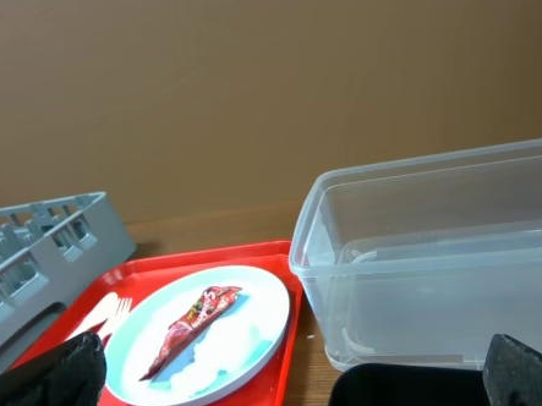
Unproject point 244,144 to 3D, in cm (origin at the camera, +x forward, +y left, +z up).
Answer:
(62.5, 4.1, 9.1)

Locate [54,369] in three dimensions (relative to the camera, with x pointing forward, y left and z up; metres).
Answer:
(0.078, 0.041, -0.032)

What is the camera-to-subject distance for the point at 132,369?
1.235 feet

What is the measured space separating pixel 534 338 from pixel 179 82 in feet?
1.784

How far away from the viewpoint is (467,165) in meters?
0.380

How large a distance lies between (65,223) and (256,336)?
0.311 metres

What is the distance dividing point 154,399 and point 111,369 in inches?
2.61

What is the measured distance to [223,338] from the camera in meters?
0.385

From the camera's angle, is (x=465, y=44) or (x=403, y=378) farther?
(x=465, y=44)

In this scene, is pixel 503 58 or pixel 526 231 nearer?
pixel 526 231

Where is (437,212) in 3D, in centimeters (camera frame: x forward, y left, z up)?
(41.0, -17.7, -1.0)

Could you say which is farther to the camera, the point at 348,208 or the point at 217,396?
the point at 348,208

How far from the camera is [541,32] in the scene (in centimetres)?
45.8

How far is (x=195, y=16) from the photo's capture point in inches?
21.89

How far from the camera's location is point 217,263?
0.518 metres

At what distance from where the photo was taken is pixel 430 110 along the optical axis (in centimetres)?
53.3

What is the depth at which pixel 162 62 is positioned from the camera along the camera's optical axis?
0.598 m

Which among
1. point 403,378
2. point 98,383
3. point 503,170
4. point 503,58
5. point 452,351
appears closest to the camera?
point 98,383

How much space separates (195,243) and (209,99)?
0.715 feet

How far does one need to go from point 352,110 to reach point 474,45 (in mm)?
172

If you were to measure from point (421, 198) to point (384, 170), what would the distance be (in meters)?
0.050

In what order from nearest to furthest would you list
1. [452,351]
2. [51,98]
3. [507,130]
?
1. [452,351]
2. [507,130]
3. [51,98]

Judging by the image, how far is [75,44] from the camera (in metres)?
0.619
